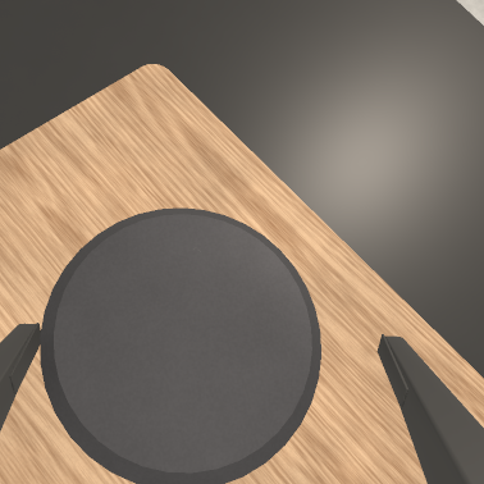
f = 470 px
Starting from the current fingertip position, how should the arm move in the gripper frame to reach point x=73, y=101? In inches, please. left 3.3 inches, then up 0.7 inches, then forward 7.2 inches
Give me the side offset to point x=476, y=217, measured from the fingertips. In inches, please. right 6.1 inches
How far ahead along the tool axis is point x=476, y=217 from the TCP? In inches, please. about 6.3 inches
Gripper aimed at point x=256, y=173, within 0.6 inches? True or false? false
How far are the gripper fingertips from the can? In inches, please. about 0.4 inches
